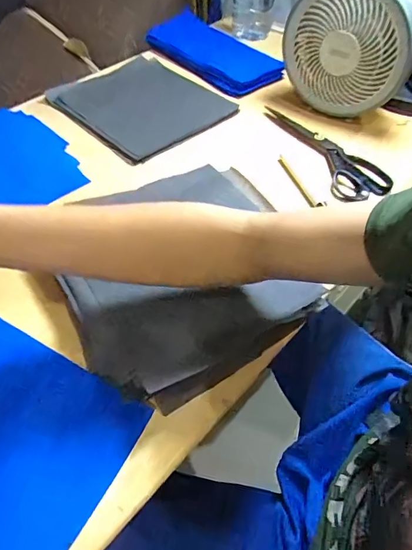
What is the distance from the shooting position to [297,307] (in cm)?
40.8

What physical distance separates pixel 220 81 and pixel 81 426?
1.952 feet

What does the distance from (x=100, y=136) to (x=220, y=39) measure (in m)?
0.374

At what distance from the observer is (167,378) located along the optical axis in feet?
1.171

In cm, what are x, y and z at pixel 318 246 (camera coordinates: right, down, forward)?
(8.5, -2.1, 31.1)

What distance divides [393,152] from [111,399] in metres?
0.530

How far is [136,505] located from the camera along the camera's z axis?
33.6 cm

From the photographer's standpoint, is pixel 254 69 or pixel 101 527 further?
pixel 254 69

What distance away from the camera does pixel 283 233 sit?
1.049ft

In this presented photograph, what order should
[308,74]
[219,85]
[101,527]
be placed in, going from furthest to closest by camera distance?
1. [219,85]
2. [308,74]
3. [101,527]

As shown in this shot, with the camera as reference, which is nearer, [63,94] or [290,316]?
[290,316]

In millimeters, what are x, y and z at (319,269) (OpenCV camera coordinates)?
(88, -4, 323)

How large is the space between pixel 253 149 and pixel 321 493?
1.580 feet

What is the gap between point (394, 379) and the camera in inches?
21.48

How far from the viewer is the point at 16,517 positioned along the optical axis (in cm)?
32.0

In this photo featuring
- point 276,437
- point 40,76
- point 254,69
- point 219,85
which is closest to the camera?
point 219,85

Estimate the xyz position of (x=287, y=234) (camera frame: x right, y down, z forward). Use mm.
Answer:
(62, -31, 319)

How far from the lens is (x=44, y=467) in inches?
13.47

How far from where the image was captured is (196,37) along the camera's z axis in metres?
0.855

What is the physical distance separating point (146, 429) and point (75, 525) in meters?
0.083

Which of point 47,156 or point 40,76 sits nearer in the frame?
point 47,156

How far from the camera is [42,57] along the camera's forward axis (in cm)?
90.7

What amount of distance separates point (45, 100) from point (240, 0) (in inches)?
17.55
